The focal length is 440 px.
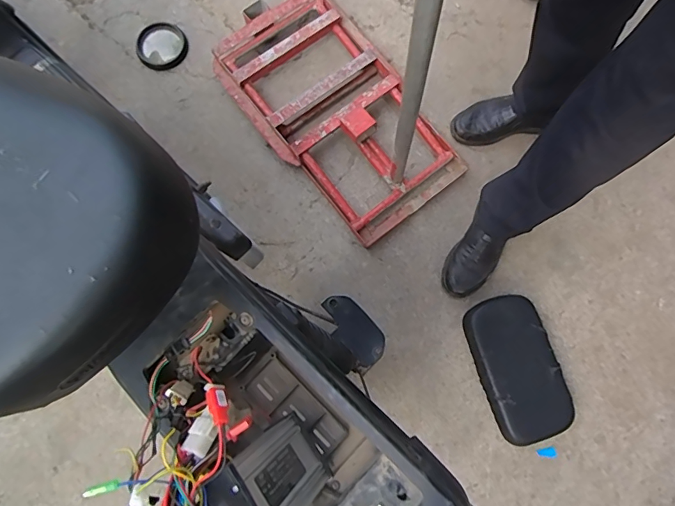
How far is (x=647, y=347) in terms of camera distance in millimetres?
953

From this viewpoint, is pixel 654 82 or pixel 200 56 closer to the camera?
pixel 654 82

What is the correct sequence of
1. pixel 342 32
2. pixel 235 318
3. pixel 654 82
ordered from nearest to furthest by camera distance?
pixel 235 318 < pixel 654 82 < pixel 342 32

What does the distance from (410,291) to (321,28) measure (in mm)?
662

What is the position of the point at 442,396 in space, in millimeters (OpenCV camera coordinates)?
(229, 312, 956)

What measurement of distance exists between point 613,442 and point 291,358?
2.814 feet

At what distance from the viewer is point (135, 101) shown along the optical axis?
42.74 inches

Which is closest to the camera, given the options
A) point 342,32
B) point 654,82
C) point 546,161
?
point 654,82

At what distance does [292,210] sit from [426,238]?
0.315 metres

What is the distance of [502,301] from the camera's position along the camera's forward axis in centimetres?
95.4

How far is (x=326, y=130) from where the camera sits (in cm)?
101.2

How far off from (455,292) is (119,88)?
93.8 cm

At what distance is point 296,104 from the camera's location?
3.338 ft

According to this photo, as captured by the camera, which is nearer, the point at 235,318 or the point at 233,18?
the point at 235,318

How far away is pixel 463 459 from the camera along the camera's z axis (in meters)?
0.924

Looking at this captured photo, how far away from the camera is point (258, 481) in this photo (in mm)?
351

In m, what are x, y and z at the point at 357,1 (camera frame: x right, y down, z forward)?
(0.052, -0.639, 1.127)

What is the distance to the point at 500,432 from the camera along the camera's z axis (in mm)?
928

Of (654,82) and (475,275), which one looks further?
(475,275)

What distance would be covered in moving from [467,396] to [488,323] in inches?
6.74

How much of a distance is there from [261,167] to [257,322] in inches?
26.50

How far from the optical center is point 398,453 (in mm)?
396

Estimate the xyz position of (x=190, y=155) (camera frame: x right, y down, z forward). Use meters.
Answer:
(-0.347, -0.231, 1.059)
